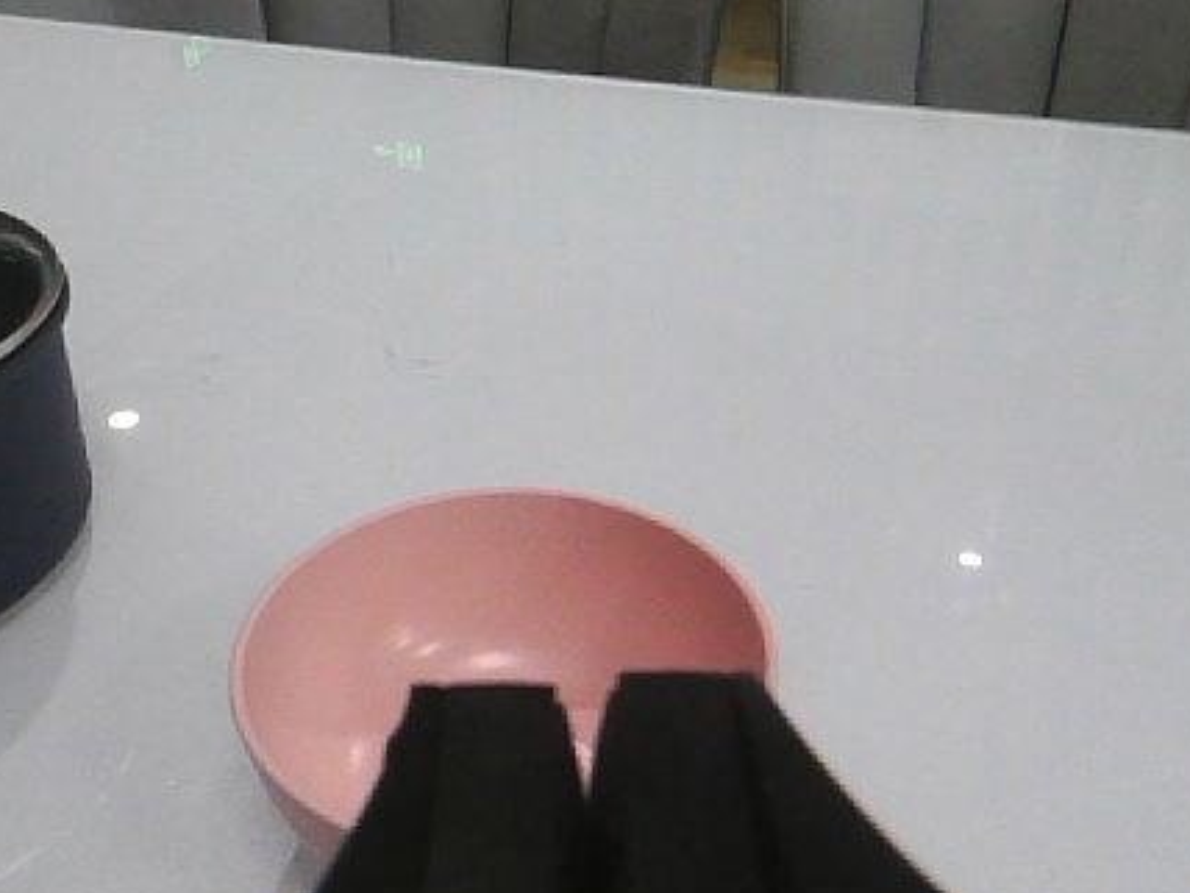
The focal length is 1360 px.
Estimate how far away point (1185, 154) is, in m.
0.782
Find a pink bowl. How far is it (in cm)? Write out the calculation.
Position in the image: (496, 582)
Edge pixels: (237, 721), (726, 563)
Apparent size = √((726 − 237)² + (721 − 563)²) = 514 px
True size ≈ 14.2 cm
Depth = focal length × true size / apparent size = 1360 × 14.2 / 514 = 37.6 cm
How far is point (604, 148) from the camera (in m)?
0.799
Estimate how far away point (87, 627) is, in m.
0.440
